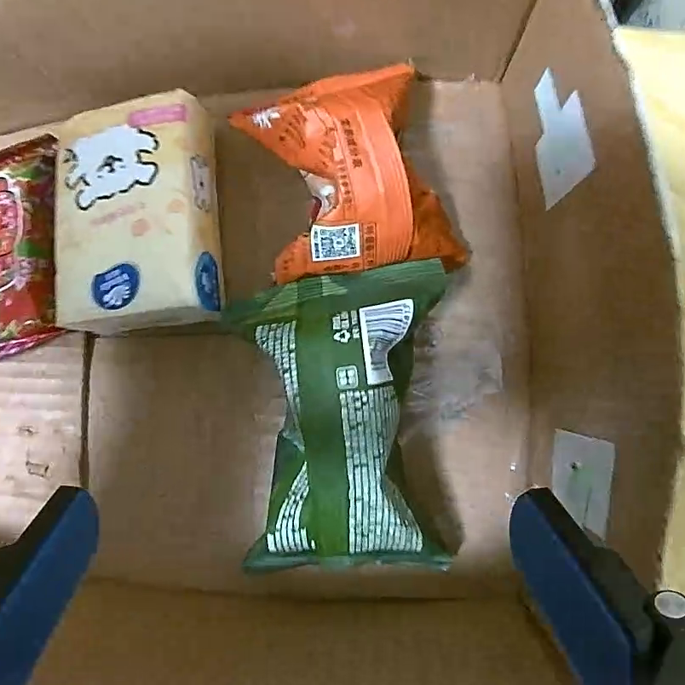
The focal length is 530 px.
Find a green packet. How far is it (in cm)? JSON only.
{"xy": [336, 337], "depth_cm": 17.0}
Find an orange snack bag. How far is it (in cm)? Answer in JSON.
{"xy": [374, 214], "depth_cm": 17.7}
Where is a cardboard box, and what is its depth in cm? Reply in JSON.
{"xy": [185, 656], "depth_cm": 16.4}
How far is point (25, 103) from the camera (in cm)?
22.8
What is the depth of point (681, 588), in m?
0.19
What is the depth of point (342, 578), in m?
0.21
